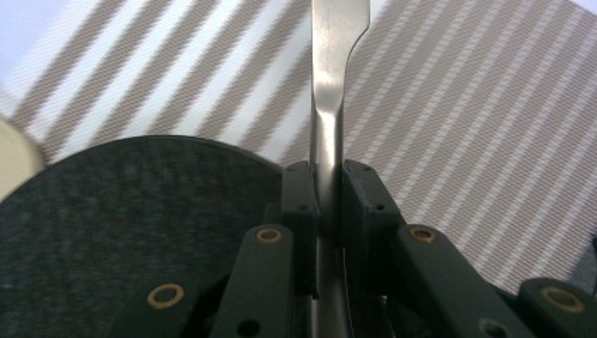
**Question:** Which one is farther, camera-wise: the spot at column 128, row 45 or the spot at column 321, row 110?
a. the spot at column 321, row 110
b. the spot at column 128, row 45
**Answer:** b

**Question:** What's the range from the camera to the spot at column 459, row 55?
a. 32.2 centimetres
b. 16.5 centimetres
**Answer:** b

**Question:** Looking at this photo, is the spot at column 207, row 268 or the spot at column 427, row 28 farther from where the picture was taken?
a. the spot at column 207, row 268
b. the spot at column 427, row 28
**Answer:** b

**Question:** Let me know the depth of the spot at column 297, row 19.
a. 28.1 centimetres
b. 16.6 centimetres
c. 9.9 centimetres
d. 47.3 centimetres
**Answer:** b

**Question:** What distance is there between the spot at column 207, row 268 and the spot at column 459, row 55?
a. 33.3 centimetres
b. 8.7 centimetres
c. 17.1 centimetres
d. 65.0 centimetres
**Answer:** c

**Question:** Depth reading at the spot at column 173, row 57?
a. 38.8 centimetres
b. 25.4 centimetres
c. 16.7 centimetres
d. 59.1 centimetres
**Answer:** c

